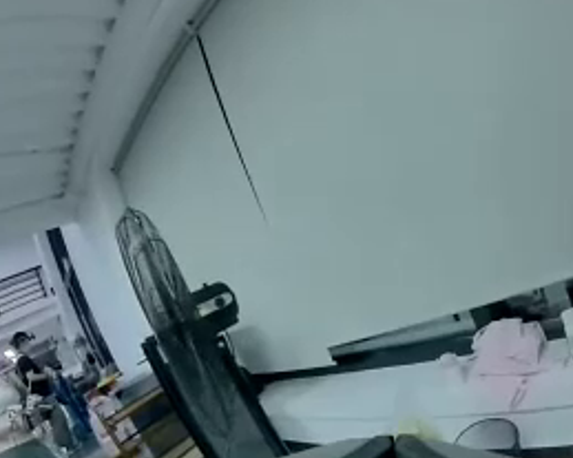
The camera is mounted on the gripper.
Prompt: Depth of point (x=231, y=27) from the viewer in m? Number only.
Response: 1.74

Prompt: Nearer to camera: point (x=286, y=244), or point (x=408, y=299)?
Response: point (x=408, y=299)

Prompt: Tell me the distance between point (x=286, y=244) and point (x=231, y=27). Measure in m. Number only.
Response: 1.17

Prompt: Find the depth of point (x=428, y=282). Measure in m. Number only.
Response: 1.22

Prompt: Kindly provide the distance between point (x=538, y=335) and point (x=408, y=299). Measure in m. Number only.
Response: 0.55

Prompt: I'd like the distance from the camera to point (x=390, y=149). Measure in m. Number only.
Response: 1.22

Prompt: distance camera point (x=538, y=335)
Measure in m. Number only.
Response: 0.94

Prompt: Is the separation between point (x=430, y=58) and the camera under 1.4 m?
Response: yes

